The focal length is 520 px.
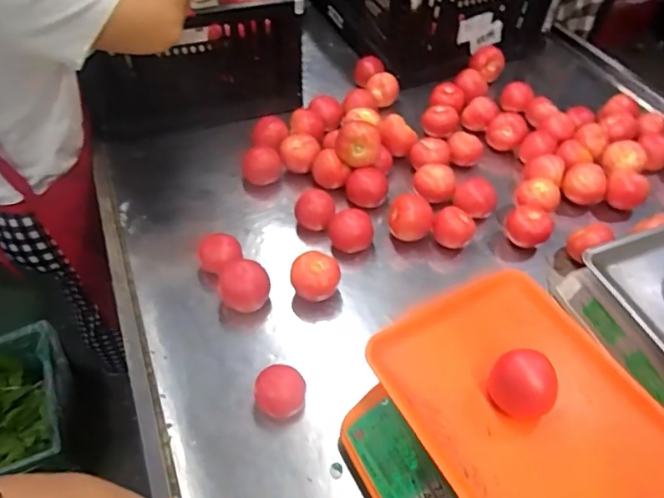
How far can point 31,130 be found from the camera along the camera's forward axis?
2.717 feet

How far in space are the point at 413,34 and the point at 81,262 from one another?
31.97 inches

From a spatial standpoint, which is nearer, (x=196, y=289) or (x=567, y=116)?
(x=196, y=289)

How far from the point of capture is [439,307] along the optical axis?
23.49 inches

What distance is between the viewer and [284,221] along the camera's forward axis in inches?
33.71

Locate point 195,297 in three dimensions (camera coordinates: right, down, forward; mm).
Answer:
(-208, 75, 774)

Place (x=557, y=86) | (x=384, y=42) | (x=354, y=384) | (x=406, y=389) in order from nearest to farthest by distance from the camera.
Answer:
(x=406, y=389) < (x=354, y=384) < (x=384, y=42) < (x=557, y=86)

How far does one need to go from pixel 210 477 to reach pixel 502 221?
0.592 m

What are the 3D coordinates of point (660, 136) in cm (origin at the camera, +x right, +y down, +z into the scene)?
(58.0, -19.7, 94.3)

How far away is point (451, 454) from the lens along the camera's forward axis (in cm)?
50.1

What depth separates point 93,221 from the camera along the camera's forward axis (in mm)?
954

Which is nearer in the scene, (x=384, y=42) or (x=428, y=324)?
(x=428, y=324)

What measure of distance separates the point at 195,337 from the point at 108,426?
968 millimetres

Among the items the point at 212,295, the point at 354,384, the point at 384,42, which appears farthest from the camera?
the point at 384,42

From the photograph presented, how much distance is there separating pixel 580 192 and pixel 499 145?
6.88 inches

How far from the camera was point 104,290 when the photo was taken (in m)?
1.079

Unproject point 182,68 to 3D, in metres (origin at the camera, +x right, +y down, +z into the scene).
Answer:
(-0.277, -0.331, 0.967)

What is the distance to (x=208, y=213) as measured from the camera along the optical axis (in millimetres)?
887

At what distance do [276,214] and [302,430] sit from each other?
37.9 centimetres

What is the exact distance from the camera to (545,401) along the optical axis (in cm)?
49.9

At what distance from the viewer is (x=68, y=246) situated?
3.220 feet

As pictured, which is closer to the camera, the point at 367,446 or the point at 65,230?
the point at 367,446

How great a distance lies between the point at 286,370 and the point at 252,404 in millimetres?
73
